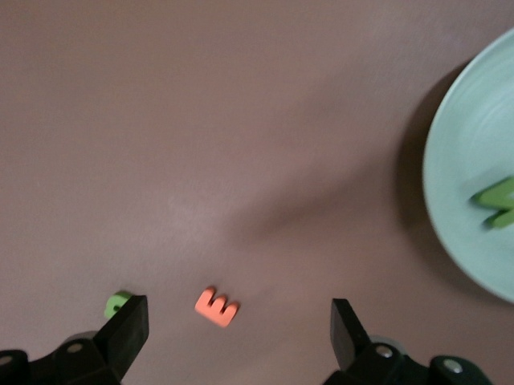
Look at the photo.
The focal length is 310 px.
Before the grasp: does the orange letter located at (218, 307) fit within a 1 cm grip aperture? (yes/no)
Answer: No
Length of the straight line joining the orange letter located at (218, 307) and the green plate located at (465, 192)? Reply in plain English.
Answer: Around 21.0 cm, point to point.
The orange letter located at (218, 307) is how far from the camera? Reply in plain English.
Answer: Estimated at 25.4 cm.
